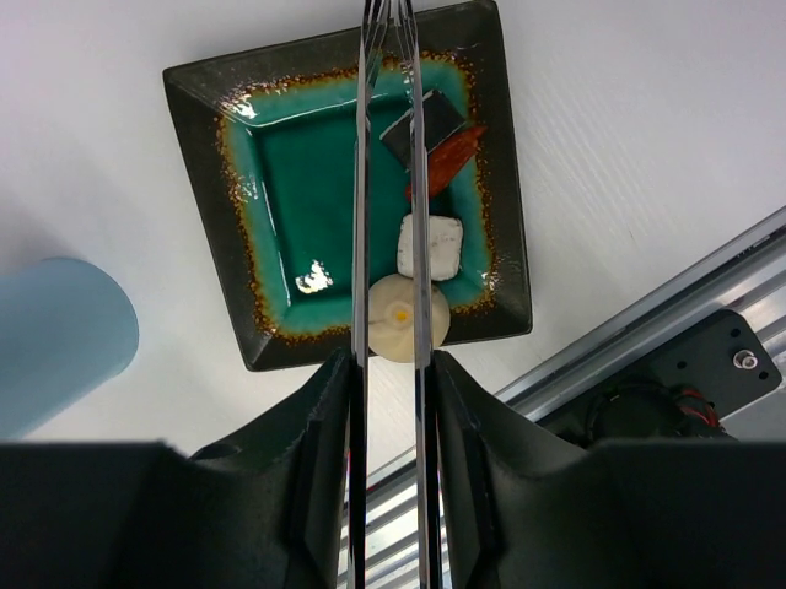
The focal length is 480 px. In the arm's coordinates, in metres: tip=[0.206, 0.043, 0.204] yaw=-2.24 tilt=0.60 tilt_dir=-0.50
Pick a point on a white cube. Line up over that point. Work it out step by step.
White cube: at (446, 232)
Going straight down, the gripper lands at: (426, 260)
Gap right in the picture ≈ 0.012 m
Gap up in the picture ≈ 0.019 m
Picture right, in the arm's axes = (cos(yaw), sin(yaw)) = (cos(-2.24), sin(-2.24)) = (-0.620, -0.784)
Picture up, in the arm's axes = (-sin(yaw), cos(yaw)) = (0.784, -0.620)
Move = gap right × picture right + gap up × picture up = 0.012 × (-0.620, -0.784) + 0.019 × (0.784, -0.620) = (0.007, -0.021) m
New position = tip + move = (0.206, 0.043) + (0.007, -0.021) = (0.213, 0.022) m
Length of the move = √(0.007² + (-0.021)²) = 0.022 m
Lined up before the move (within 0.02 m)? 0.022 ≥ 0.02, so no
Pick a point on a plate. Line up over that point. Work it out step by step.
Plate: at (263, 117)
Going straight down, the gripper lands at: (426, 260)
Gap right in the picture ≈ -0.106 m
Gap up in the picture ≈ 0.090 m
Picture right, in the arm's axes = (cos(yaw), sin(yaw)) = (cos(-2.24), sin(-2.24)) = (-0.620, -0.784)
Picture up, in the arm's axes = (-sin(yaw), cos(yaw)) = (0.784, -0.620)
Move = gap right × picture right + gap up × picture up = -0.106 × (-0.620, -0.784) + 0.090 × (0.784, -0.620) = (0.136, 0.027) m
New position = tip + move = (0.206, 0.043) + (0.136, 0.027) = (0.342, 0.070) m
Length of the move = √(0.136² + 0.027²) = 0.139 m
Lined up before the move (within 0.02 m)? 0.139 ≥ 0.02, so no
